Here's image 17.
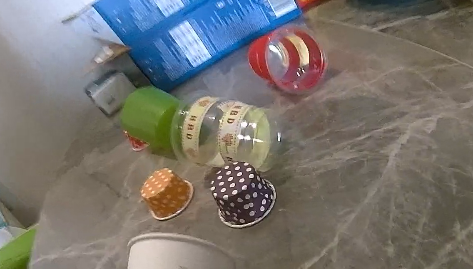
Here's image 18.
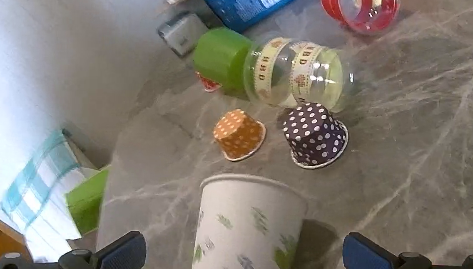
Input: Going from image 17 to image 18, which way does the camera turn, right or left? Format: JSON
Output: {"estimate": "left"}
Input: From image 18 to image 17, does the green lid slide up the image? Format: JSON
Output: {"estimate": "no"}
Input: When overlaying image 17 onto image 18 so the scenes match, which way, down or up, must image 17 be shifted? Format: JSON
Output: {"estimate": "up"}
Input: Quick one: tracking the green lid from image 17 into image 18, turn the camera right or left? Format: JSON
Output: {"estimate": "right"}
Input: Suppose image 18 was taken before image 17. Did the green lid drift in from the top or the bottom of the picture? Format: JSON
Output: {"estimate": "the top"}
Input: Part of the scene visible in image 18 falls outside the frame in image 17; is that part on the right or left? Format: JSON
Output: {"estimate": "left"}
